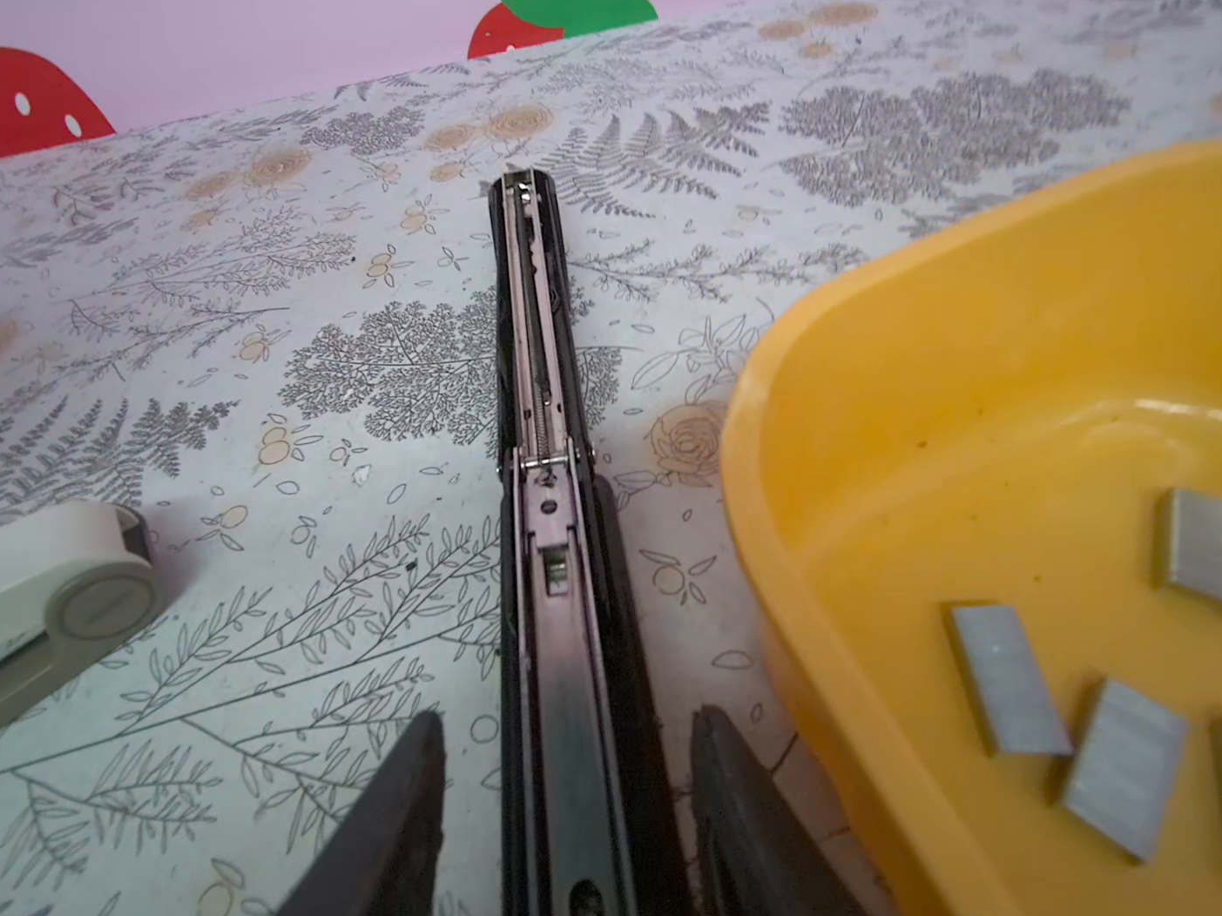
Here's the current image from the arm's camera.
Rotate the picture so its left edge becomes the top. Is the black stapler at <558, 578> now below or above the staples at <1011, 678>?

above

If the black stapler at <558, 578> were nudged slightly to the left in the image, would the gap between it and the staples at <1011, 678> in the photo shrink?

no

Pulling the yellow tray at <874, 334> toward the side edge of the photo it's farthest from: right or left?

left

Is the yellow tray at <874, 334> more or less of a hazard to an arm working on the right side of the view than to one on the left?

more

